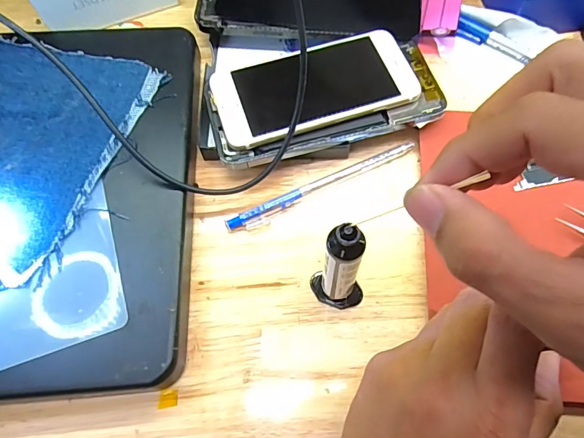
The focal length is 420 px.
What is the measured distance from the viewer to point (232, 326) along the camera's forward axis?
25.7 cm

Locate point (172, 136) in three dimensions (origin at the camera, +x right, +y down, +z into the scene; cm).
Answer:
(-7.8, -5.4, 28.7)

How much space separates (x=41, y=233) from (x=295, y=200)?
0.493 ft

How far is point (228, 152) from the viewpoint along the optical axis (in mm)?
280

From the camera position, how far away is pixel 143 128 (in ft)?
0.953

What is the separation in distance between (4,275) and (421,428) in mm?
229

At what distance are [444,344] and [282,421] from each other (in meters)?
0.105

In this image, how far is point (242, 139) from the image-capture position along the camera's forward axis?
27.5 centimetres

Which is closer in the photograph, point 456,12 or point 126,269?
point 126,269

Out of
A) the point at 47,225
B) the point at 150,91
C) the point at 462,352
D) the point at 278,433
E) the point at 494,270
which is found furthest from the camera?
the point at 150,91

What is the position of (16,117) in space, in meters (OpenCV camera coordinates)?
(-0.178, -0.066, 0.291)

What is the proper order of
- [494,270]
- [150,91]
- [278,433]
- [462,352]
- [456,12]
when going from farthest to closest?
[456,12] → [150,91] → [278,433] → [462,352] → [494,270]

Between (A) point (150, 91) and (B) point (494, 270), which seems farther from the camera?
(A) point (150, 91)

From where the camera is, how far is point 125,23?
35.1 centimetres

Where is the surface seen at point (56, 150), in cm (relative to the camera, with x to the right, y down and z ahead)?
(-14.7, -4.3, 28.1)

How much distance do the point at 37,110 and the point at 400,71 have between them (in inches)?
9.61

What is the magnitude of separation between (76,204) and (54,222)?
1.6 cm

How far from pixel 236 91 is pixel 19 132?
5.53 inches

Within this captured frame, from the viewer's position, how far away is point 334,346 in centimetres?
24.8

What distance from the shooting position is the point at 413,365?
0.596ft

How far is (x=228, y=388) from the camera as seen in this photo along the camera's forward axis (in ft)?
0.798

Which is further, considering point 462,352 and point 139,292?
point 139,292

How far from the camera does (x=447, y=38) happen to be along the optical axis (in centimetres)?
32.7
